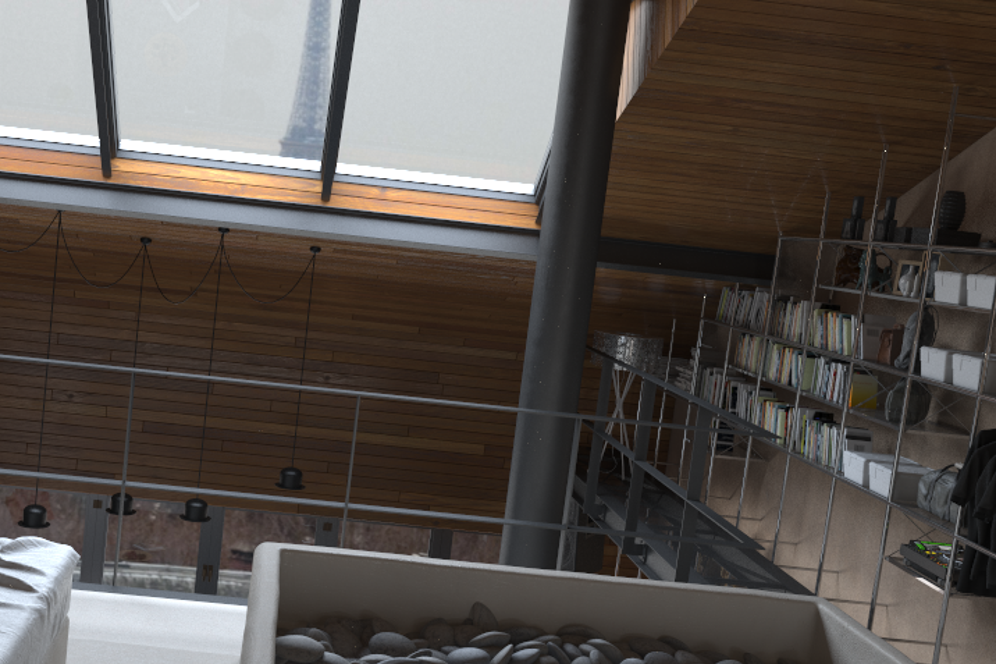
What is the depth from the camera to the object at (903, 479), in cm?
570.0
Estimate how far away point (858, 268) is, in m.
6.304
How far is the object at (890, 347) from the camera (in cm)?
594.7
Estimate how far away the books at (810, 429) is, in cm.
669.6
